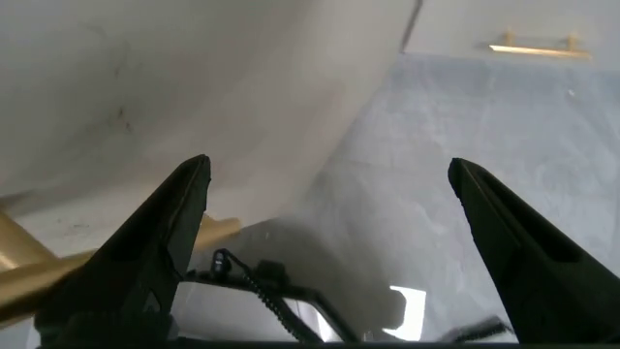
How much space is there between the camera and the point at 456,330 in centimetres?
73.4

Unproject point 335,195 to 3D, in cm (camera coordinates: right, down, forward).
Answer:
(6.3, 5.1, 76.5)

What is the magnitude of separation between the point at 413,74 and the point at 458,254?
43.8cm

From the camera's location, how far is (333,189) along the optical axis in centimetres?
76.7

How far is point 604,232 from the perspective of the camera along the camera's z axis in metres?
0.680

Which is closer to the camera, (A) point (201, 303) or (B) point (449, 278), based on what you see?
(A) point (201, 303)

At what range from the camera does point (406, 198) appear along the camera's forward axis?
2.437ft

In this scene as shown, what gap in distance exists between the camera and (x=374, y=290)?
2.486 feet

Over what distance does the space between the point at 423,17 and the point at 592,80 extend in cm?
50.5

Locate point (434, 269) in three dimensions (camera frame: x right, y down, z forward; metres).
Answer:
(0.291, 0.221, 0.737)

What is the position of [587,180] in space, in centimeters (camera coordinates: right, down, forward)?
(60.9, 1.5, 69.0)

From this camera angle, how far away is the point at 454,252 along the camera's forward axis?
731 millimetres

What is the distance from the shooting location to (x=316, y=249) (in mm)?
765

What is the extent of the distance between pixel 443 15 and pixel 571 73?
456 mm

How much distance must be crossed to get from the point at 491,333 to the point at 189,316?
2.170 ft

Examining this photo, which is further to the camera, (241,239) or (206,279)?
(241,239)

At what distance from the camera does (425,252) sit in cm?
73.7

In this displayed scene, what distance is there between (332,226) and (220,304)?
1.042 feet

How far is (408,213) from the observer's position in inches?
29.16

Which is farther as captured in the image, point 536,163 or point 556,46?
point 536,163

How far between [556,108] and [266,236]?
2.401 feet
